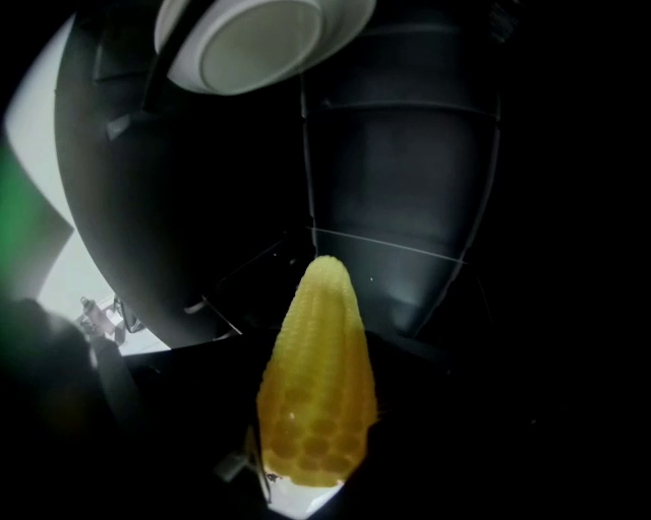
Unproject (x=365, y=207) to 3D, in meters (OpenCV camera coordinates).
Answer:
(0.065, -0.081, 0.239)

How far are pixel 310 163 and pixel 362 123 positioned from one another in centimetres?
10.9

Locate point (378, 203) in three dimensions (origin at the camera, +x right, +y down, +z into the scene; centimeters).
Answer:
(8.2, -8.4, 22.4)

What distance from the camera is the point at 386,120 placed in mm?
158

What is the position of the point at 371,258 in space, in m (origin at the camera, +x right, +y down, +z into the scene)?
(0.085, 0.002, 0.276)

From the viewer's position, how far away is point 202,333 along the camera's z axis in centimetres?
16.4

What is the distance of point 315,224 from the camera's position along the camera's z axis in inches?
12.05

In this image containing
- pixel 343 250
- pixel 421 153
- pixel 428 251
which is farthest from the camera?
pixel 343 250

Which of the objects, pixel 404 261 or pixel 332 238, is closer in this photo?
pixel 404 261

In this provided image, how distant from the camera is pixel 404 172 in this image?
18.3 cm

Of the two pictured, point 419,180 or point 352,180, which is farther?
point 352,180

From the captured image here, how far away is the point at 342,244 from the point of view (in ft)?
0.970

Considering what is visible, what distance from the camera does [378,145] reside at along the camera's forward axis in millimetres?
181

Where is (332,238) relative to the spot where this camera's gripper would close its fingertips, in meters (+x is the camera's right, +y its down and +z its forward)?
(0.019, -0.092, 0.194)

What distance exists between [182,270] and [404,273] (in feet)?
1.062

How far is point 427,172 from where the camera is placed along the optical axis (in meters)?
0.167

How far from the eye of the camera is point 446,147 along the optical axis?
5.48 inches

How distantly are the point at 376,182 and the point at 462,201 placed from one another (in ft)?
0.407

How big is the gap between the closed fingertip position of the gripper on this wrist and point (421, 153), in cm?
23.7

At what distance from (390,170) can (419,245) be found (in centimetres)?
12.3

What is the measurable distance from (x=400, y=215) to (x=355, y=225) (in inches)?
3.06

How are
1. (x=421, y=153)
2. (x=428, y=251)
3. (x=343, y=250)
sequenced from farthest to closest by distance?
(x=343, y=250) → (x=428, y=251) → (x=421, y=153)

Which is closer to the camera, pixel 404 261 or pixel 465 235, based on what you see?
pixel 465 235

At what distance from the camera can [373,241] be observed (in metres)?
0.259

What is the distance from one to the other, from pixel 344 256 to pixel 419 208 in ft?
0.532
